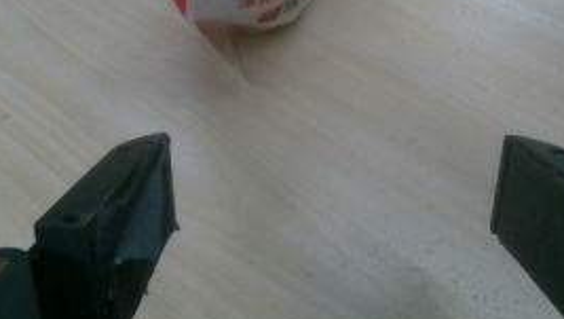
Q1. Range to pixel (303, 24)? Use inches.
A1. approximately 7.2 inches

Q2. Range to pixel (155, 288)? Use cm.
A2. approximately 13.6 centimetres

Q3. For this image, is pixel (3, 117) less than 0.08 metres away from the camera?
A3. no

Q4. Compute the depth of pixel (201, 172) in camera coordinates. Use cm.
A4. approximately 15.3 centimetres

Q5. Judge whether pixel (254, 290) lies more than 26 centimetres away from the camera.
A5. no

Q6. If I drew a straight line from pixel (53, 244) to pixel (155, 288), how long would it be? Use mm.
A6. approximately 76 millimetres

